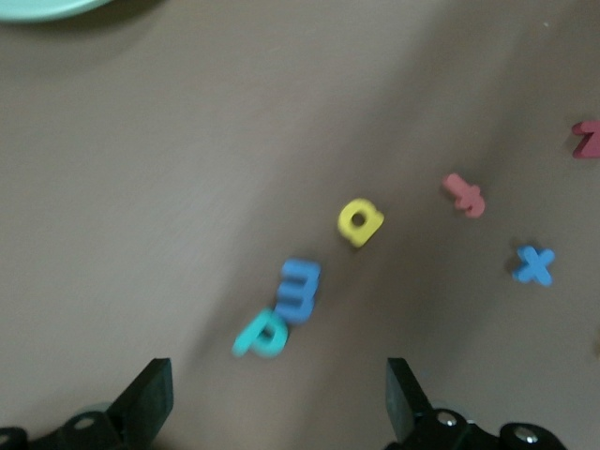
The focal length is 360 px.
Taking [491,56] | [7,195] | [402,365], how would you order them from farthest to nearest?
1. [491,56]
2. [7,195]
3. [402,365]

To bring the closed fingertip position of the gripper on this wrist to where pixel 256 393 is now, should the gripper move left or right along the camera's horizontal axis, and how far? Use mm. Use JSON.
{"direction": "left", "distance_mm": 20}

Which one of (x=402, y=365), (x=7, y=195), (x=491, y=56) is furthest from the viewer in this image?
(x=491, y=56)

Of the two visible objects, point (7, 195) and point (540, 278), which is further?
point (540, 278)

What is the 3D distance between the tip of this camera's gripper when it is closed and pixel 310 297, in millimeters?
74

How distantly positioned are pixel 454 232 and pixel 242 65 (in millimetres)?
179

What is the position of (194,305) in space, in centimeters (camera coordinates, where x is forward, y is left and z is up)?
(23.4, 7.0, -4.9)

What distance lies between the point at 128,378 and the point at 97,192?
12.0cm

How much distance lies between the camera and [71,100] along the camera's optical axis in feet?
0.736

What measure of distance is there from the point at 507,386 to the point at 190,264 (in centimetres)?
23.4

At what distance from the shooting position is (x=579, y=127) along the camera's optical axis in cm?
24.9

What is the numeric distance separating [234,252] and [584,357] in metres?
0.258

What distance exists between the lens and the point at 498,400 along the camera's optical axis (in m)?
0.253

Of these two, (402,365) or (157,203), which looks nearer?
(402,365)

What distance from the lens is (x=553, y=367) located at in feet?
0.840

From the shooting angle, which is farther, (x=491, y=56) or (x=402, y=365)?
(x=491, y=56)

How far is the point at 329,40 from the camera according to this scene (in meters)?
0.237

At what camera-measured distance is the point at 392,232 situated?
0.244 m

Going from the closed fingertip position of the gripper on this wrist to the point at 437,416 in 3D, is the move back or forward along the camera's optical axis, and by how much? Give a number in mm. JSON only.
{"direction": "back", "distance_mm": 58}

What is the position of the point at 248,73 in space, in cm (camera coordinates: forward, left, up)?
(23.3, 3.5, 10.0)

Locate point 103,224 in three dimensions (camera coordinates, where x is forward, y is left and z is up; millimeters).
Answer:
(228, 126, 3)

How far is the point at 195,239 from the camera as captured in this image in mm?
233

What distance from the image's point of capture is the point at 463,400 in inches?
9.87

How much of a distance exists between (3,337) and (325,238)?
0.693 feet

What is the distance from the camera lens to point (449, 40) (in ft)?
0.800

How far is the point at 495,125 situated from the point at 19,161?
311mm

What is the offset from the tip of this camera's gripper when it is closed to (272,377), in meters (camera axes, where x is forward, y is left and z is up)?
(0.075, 0.010, -0.036)
